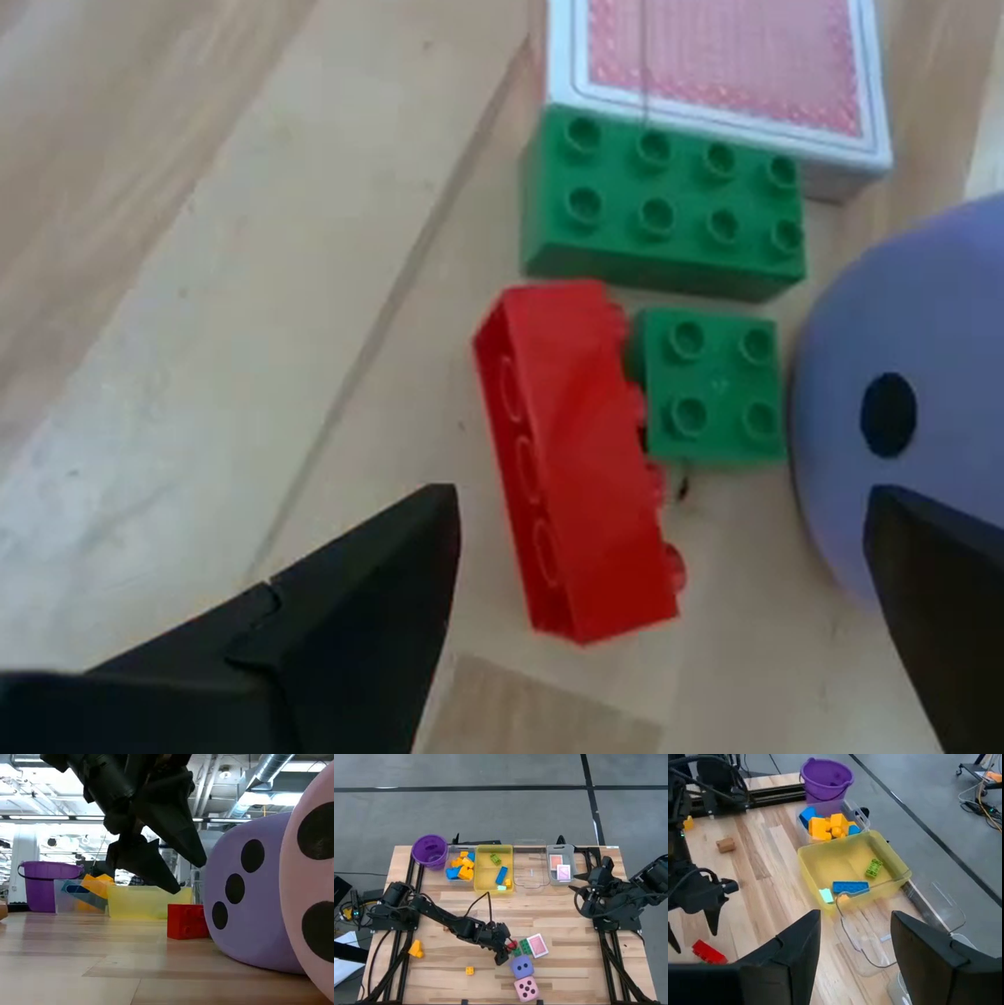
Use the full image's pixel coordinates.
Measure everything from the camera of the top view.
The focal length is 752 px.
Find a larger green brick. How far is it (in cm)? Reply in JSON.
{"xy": [666, 191], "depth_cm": 16.6}
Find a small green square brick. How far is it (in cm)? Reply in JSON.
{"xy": [715, 387], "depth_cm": 15.9}
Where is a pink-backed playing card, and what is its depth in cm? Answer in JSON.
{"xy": [715, 49], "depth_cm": 18.2}
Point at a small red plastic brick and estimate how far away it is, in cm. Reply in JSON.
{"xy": [572, 496], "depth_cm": 13.2}
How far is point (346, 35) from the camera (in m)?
0.17
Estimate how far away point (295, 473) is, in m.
0.14
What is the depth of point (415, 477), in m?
0.15
